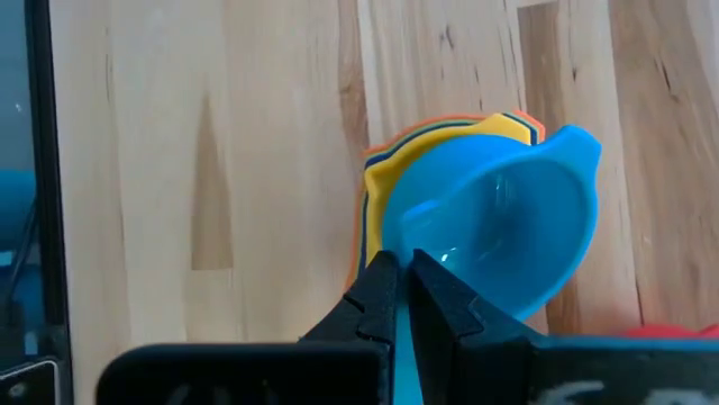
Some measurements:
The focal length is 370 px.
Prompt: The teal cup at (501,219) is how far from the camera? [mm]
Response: 129

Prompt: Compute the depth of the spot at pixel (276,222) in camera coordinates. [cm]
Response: 22.7

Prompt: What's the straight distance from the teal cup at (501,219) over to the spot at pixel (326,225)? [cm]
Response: 11.6

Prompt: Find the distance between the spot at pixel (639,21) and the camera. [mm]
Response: 185

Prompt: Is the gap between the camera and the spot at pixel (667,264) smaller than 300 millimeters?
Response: Yes

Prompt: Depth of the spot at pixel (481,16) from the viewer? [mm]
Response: 202

